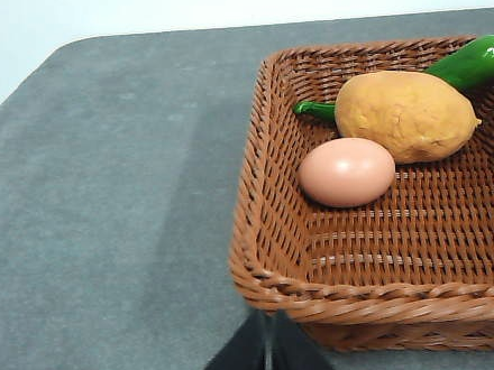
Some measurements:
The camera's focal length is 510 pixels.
How far away does the green pepper sit from the point where this was shot? Use centimetres.
36.7
How wide is the pale egg, for grasping purposes? Use centimetres.
5.9
Of the pale egg and the wicker basket, which lies nearer to the camera?
wicker basket
